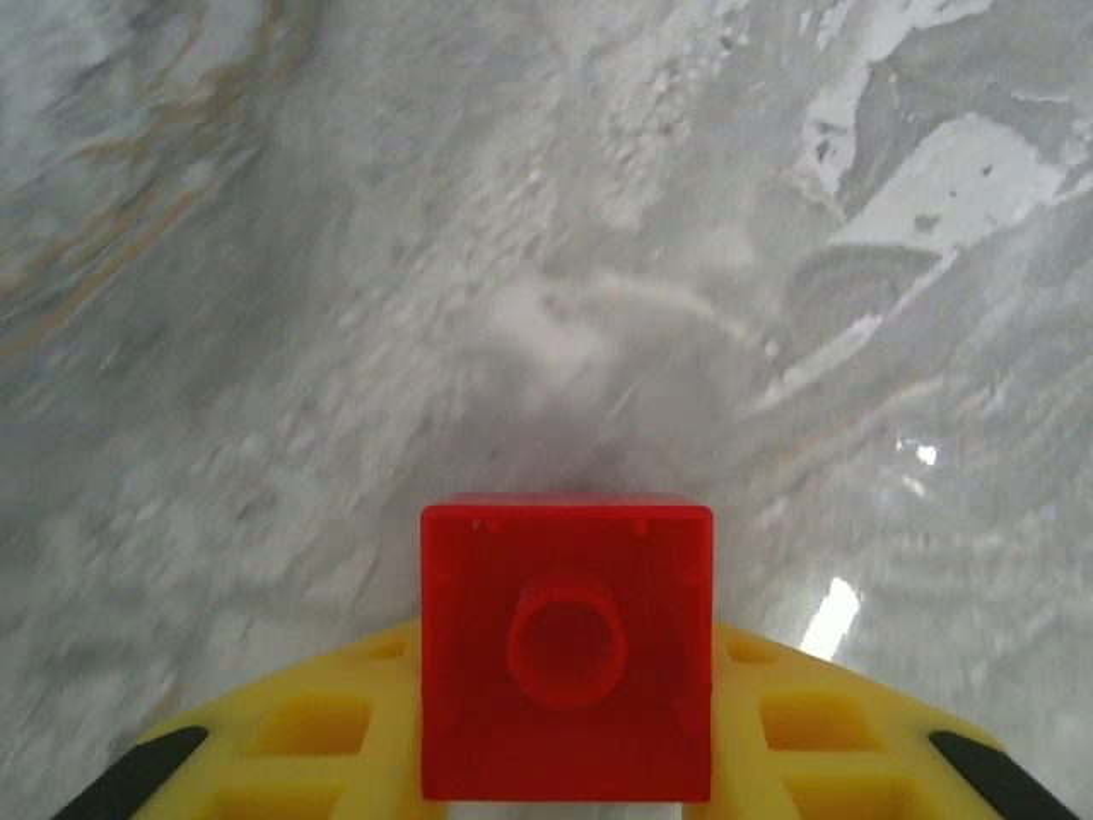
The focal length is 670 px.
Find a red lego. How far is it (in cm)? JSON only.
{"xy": [518, 699], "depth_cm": 6.9}
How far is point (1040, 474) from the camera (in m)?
0.105
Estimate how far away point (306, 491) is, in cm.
10.2
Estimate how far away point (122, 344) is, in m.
0.102
